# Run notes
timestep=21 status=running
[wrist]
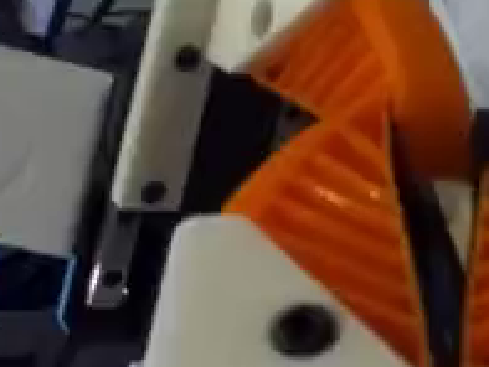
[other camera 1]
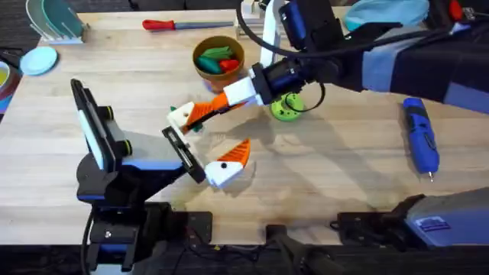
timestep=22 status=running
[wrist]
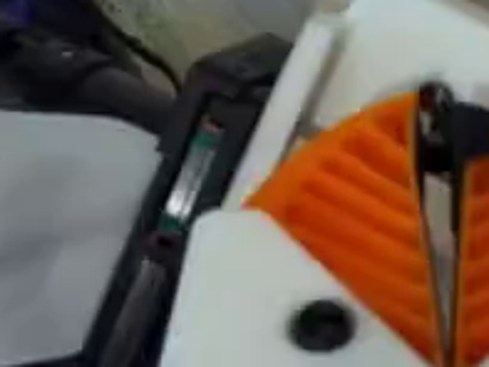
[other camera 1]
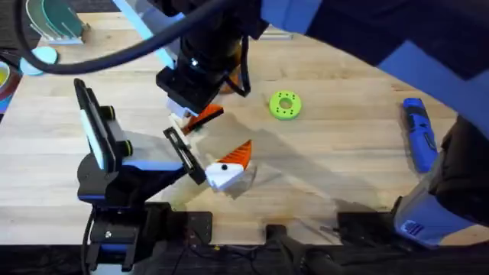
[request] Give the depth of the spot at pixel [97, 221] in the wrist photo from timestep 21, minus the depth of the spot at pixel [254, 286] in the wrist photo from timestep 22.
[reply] 5.5 inches
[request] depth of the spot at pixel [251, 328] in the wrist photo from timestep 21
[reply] 5.8 inches
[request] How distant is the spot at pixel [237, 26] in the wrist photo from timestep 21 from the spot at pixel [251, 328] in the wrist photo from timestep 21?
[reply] 4.4 inches
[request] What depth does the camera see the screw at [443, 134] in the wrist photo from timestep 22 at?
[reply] 7.0 inches
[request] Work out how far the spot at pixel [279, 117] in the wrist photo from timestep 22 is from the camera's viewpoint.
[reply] 8.1 inches
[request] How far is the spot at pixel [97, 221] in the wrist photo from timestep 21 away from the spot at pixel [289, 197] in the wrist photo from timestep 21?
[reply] 5.0 inches
